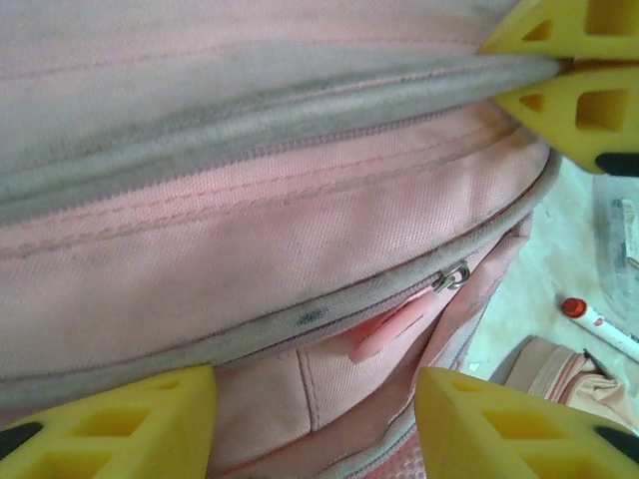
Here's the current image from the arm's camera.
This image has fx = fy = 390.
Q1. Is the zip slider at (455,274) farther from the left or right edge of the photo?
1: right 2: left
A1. 2

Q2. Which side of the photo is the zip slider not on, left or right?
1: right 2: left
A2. 2

